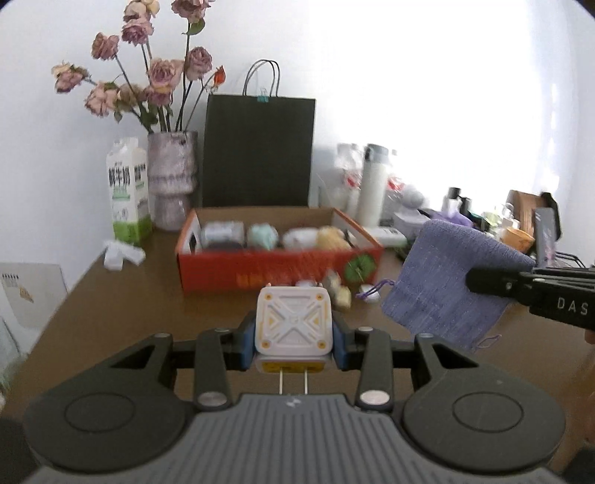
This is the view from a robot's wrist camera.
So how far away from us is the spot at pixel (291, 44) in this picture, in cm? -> 59.1 cm
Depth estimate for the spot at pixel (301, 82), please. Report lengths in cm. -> 64.3 cm
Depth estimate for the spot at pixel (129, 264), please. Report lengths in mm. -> 468 mm
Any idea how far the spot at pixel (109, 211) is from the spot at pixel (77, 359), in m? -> 0.570 m
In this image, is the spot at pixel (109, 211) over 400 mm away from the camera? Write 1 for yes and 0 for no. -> 1
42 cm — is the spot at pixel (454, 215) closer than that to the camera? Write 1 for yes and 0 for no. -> 0
